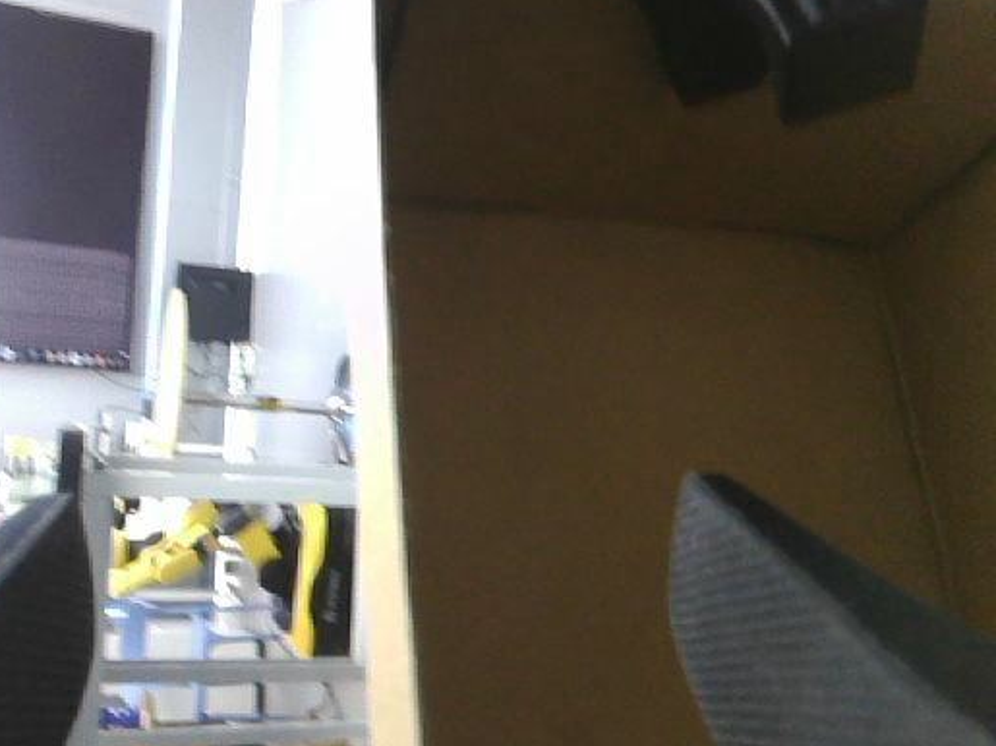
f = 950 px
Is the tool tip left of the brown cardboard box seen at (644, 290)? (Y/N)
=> Y
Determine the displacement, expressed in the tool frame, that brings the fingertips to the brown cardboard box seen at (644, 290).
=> 8.8 cm to the right / 3.4 cm down / 18.7 cm forward
